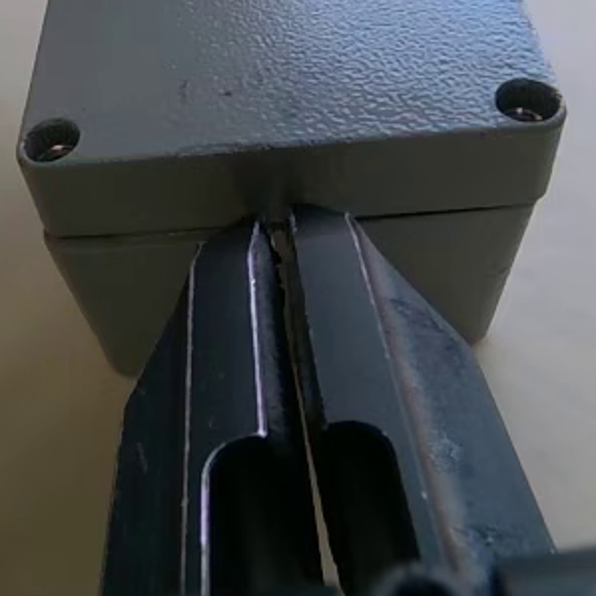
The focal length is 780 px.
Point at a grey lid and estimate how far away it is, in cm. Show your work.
Position in the image: (307, 28)
Endpoints: (39, 58), (526, 14)
Size in the image = √((526 - 39)² + (58 - 14)²) = 489 px
Real size ≈ 6.7 cm
Distance from the camera = focal length × real size / size in the image = 780 × 6.7 / 489 = 10.7 cm
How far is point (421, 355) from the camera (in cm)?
7.1
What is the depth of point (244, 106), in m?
0.098
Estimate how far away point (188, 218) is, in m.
0.102
